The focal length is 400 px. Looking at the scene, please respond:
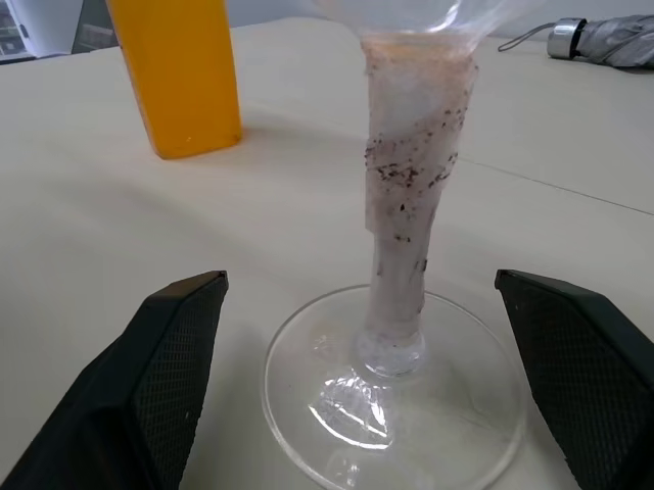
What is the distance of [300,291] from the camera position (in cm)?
13.7

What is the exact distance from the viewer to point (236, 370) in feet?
0.368

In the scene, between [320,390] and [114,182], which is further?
[114,182]

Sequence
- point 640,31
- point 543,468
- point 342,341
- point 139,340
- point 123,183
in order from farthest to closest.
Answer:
point 640,31 > point 123,183 > point 342,341 > point 543,468 > point 139,340

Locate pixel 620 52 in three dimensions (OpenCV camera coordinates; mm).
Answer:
(277, -179, 366)

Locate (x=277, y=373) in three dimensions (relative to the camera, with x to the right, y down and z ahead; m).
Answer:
(-0.012, 0.035, 0.111)

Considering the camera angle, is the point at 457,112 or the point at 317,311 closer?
the point at 457,112

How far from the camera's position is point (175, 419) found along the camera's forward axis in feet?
0.223

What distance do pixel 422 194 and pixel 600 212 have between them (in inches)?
5.67

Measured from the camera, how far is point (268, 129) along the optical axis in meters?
0.274

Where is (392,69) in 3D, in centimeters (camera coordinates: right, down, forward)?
(1.2, -2.8, 6.4)

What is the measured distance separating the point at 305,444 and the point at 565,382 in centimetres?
5.7

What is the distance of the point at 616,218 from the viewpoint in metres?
0.169

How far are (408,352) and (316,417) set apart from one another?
0.032 meters

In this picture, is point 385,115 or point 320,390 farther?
point 320,390

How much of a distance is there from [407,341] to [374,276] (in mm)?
27

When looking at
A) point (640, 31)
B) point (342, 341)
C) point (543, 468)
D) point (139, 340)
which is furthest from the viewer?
point (640, 31)

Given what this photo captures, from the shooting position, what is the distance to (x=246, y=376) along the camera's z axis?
0.110m

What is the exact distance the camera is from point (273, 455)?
0.092 metres

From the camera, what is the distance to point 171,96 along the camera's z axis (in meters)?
0.221

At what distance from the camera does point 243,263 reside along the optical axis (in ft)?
0.494

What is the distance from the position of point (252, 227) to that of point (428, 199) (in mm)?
109
